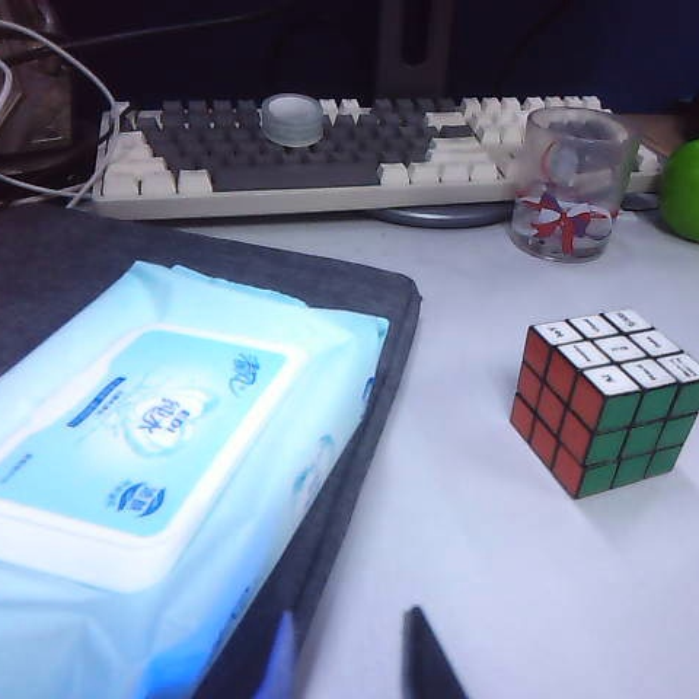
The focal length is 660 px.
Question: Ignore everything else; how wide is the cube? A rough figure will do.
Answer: 9 cm

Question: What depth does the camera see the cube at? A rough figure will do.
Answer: 26 cm

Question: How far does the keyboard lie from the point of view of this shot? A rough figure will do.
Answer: 49 cm

